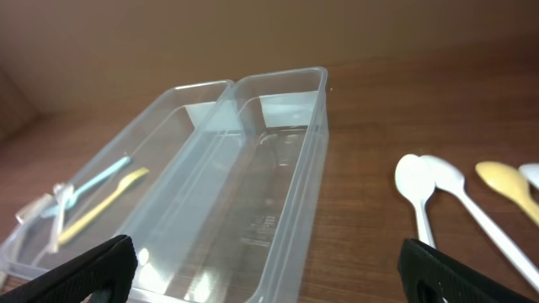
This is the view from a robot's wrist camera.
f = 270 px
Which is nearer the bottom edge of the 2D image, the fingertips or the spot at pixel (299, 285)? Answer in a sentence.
The spot at pixel (299, 285) is nearer the bottom of the 2D image than the fingertips.
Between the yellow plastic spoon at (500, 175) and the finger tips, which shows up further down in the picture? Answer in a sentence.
In the picture, the finger tips appear further down.
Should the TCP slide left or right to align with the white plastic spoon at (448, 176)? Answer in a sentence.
To grasp the white plastic spoon at (448, 176), the jaws have to slide right.
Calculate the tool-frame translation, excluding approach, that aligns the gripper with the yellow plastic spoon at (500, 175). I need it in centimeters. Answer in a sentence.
Aligning the claw with the yellow plastic spoon at (500, 175) in the gripper's frame takes 23.2 cm right and 6.3 cm down.
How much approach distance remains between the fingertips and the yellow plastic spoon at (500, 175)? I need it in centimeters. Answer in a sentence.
Ignoring sideways offset, the yellow plastic spoon at (500, 175) is ahead of the fingertips along the gripper's pointing direction by 16.5 cm.
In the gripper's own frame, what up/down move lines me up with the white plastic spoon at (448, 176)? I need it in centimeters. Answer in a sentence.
For the arm to point straight at the white plastic spoon at (448, 176), its up/down shift in the end effector's frame is 7.3 cm down.
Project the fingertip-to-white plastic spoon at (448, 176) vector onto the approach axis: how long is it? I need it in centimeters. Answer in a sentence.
Along where the gripper points, the separation between its tips and the white plastic spoon at (448, 176) is 18.0 cm.
